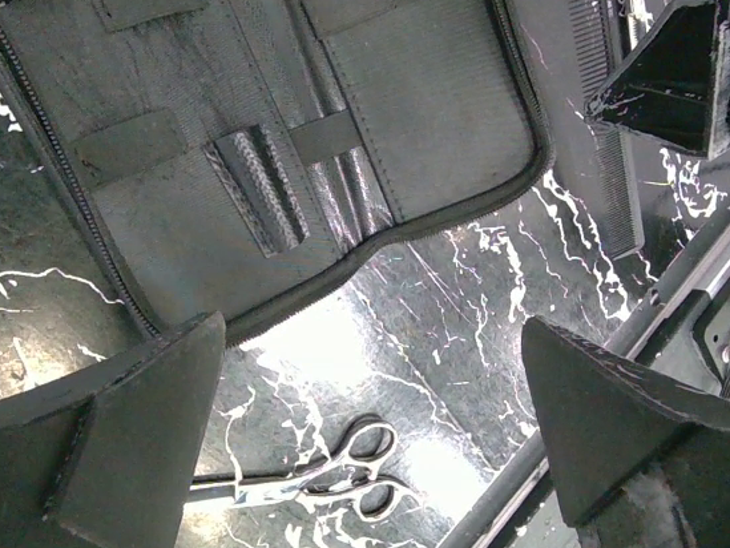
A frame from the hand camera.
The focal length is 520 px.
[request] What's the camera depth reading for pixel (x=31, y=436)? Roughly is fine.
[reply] Looks like 0.07 m.
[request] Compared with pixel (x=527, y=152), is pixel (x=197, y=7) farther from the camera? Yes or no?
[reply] No
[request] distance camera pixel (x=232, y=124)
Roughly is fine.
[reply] The camera is 0.22 m from pixel (x=232, y=124).
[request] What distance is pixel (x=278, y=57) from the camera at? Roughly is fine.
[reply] The camera is 0.22 m from pixel (x=278, y=57).
